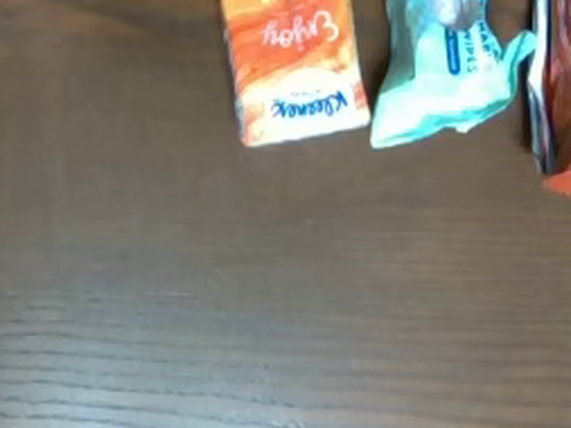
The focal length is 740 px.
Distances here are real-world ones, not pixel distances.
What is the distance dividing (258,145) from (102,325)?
0.106 metres

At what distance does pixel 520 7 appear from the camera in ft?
1.109

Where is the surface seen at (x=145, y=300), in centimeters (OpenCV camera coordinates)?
(-6.2, 3.8, 32.2)

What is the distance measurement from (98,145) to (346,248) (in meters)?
0.119

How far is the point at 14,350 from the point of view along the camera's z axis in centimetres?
31.4

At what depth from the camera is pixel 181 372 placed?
32.6 cm

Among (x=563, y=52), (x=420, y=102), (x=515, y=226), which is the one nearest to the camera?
(x=420, y=102)

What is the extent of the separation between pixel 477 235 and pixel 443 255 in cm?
1.8

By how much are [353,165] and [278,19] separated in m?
0.076

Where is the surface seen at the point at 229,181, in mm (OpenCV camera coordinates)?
(-26, -15, 324)

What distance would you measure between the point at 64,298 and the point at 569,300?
229mm

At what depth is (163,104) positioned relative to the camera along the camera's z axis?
12.51 inches

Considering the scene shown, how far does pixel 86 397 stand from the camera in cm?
32.0

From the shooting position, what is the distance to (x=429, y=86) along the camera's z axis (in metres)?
0.295

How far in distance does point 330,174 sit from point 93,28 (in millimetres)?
123

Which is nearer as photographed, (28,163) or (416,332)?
(28,163)

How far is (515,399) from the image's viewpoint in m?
0.348

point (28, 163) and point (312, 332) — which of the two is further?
point (312, 332)

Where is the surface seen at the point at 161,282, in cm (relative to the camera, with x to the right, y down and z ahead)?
(-5.6, 3.0, 32.2)

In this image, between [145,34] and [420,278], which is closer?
[145,34]

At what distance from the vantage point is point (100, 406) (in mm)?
321

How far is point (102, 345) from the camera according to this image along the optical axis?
0.320 meters

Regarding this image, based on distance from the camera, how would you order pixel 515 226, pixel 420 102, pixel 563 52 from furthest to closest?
pixel 515 226 > pixel 563 52 > pixel 420 102
